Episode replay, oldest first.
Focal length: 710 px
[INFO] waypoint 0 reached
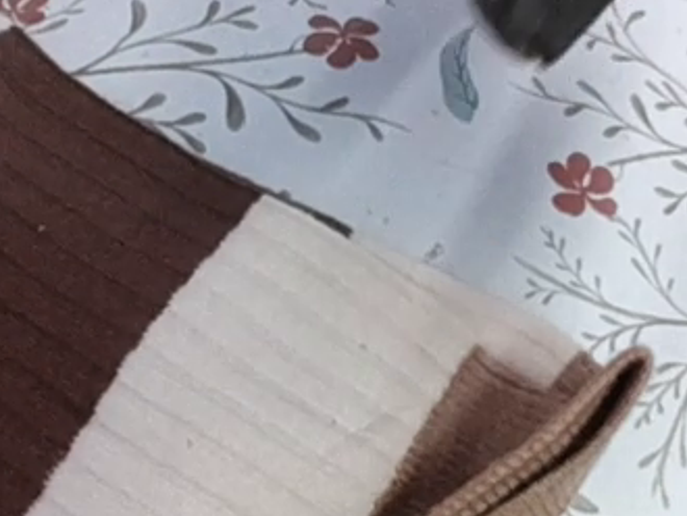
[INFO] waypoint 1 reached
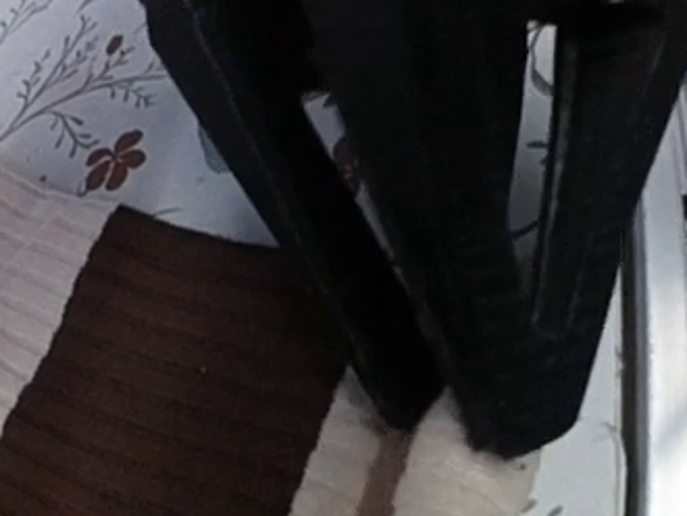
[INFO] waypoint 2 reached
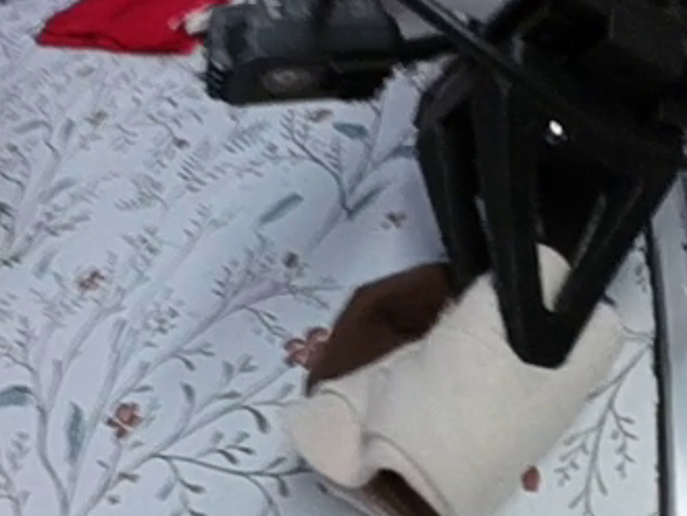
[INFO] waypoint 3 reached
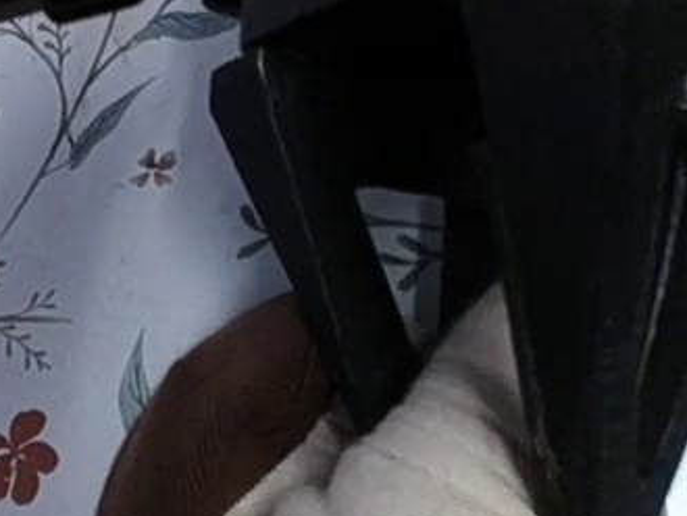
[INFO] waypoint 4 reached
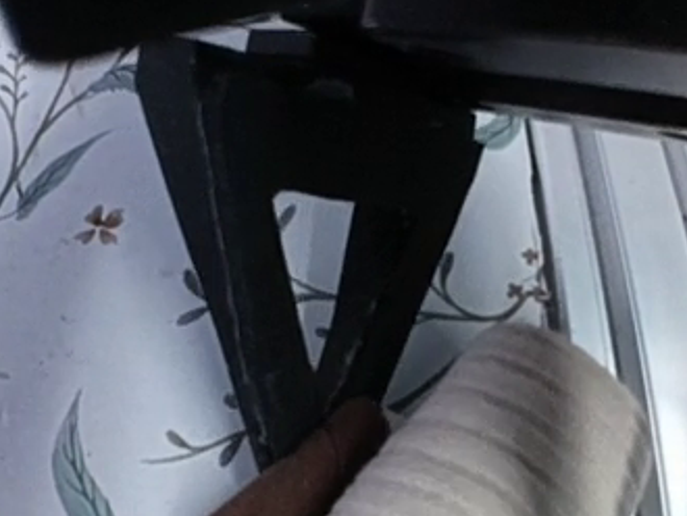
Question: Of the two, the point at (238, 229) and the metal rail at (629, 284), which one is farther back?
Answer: The metal rail at (629, 284).

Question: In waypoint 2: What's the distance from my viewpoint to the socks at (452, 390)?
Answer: Approx. 173mm.

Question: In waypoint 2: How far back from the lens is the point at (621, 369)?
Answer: Approx. 210mm.

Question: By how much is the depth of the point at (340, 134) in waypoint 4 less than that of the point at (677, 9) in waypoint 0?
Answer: 82mm.

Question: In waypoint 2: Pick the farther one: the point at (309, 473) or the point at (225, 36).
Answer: The point at (309, 473).

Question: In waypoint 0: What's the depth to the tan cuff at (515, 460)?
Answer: Approx. 92mm.

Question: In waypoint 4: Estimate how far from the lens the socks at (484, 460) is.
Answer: Approx. 92mm.

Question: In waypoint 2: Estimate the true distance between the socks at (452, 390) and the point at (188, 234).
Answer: Approx. 181mm.

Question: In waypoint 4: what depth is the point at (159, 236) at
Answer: Approx. 152mm.

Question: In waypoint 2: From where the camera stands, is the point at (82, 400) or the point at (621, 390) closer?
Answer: The point at (621, 390).

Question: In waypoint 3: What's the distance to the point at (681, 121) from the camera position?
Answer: Approx. 58mm.

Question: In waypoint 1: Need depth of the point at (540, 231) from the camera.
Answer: Approx. 94mm.

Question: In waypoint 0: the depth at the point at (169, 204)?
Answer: Approx. 117mm.

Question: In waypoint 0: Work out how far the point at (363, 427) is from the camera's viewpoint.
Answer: Approx. 106mm.

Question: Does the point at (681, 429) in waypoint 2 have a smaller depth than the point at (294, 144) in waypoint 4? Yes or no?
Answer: No.

